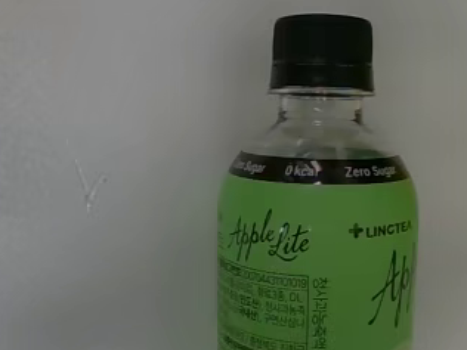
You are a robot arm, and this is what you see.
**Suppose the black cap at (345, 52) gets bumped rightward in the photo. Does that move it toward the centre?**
no

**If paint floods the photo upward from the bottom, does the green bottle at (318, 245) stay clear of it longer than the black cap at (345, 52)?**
no

